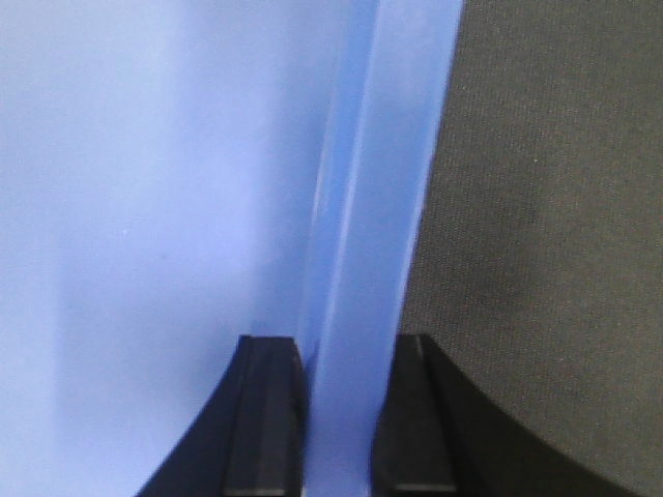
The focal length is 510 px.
[request] Who is nearer to the camera, the spot at column 23, row 16 or the spot at column 241, row 437? Answer in JSON.
[reply] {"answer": "spot at column 241, row 437"}
[request] What distance separates the spot at column 508, row 232 from the camera? Use millimeters. Answer in JSON.
[reply] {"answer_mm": 243}
[request] farther from camera: the spot at column 203, row 77 or the spot at column 354, row 121? Answer in JSON.
[reply] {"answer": "spot at column 203, row 77"}
[request] How far would I have to move to get from the spot at column 241, row 437 to the spot at column 23, row 16 in a straight line? Use millimeters. Answer in JSON.
[reply] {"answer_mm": 121}
[request] What's the depth of the spot at column 121, row 291 in this frame? Use millimeters. Answer in JSON.
[reply] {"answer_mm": 154}
[request] Give me the depth of the spot at column 367, row 444. Use millimeters. Answer in JSON.
[reply] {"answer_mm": 88}
